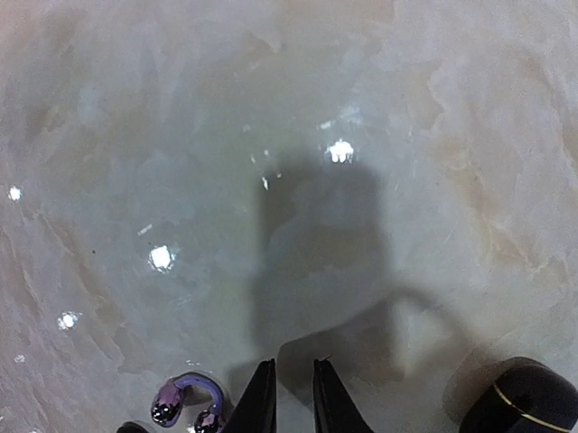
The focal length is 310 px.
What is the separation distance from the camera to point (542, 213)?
0.271 ft

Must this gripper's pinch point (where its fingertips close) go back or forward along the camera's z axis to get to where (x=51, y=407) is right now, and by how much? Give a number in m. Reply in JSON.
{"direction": "forward", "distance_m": 0.027}

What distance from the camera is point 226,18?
9.0 centimetres

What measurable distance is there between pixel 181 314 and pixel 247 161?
0.058m

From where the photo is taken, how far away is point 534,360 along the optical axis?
86 mm

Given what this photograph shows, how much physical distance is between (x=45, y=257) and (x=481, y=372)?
187 millimetres

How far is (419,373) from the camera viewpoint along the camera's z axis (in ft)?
0.302

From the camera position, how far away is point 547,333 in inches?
3.34

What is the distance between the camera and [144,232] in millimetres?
100

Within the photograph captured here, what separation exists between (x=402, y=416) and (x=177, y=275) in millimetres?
98

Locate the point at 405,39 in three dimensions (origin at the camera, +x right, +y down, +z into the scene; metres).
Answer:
(0.037, -0.057, 0.084)

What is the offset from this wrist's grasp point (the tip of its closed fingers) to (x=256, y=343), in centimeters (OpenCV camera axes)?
(-1.3, -0.9, 0.5)

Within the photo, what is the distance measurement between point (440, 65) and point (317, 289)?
3.25 inches

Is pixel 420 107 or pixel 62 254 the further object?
pixel 62 254

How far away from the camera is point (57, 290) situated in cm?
10.9

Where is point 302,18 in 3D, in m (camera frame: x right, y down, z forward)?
(0.004, -0.065, 0.087)

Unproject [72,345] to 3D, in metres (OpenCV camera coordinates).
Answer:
(-0.102, 0.062, 0.111)

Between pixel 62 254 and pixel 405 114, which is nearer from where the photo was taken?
pixel 405 114

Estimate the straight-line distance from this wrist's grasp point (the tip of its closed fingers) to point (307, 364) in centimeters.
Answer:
0.6

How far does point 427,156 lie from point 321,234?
1.60 inches

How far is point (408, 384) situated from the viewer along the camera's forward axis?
0.305 feet

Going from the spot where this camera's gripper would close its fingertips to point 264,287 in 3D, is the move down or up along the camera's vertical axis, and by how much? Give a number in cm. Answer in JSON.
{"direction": "up", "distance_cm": 3.0}

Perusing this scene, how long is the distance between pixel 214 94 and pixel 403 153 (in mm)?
62

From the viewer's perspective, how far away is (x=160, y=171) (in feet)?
0.320
